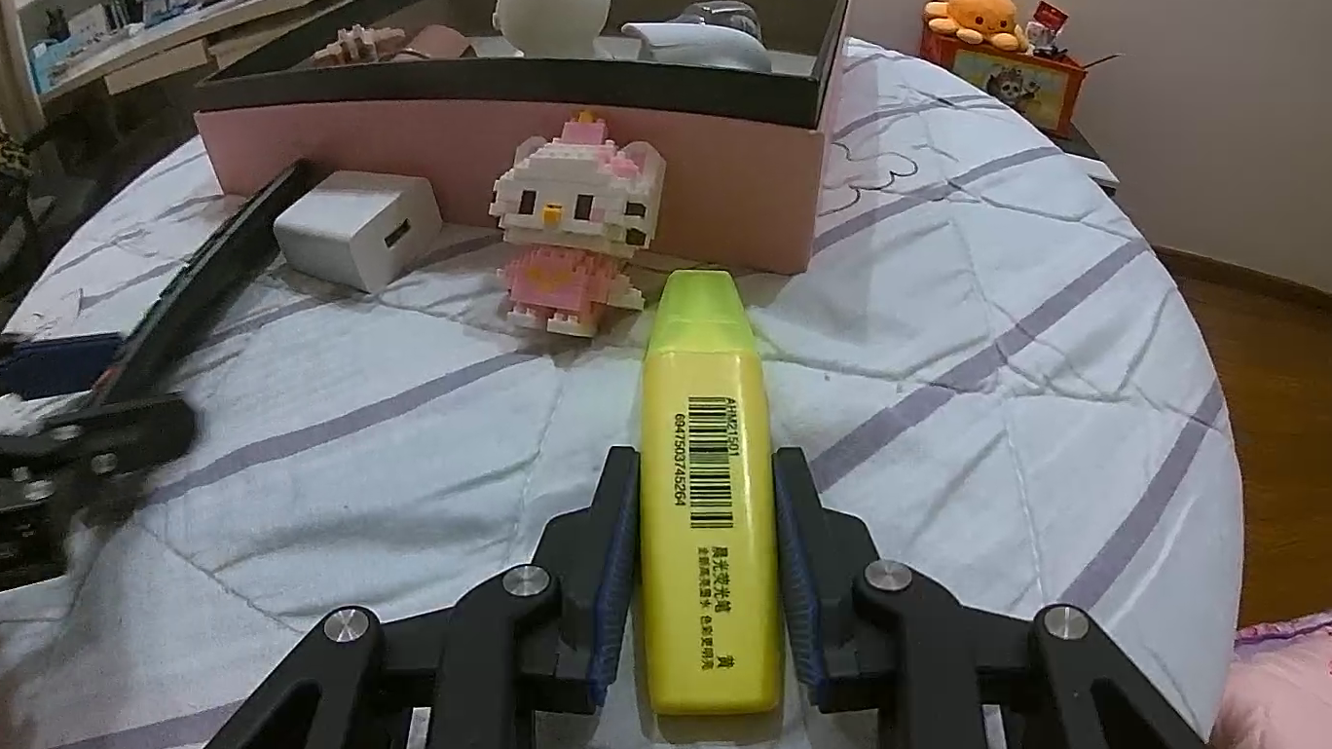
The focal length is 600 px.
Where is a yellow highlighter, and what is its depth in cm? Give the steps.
Location: (705, 483)
Edges: (641, 493), (772, 489)
Span in pixels = sqrt((772 - 641)^2 + (493 - 489)^2) = 131 px
Physical span ≈ 2.2 cm
Distance from the camera = focal length * physical span / span in pixels = 600 * 2.2 / 131 = 10.1 cm
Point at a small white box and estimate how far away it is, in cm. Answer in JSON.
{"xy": [359, 228], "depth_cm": 15.4}
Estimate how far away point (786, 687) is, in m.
0.084
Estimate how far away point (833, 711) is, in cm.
6.4
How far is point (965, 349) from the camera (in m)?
0.144
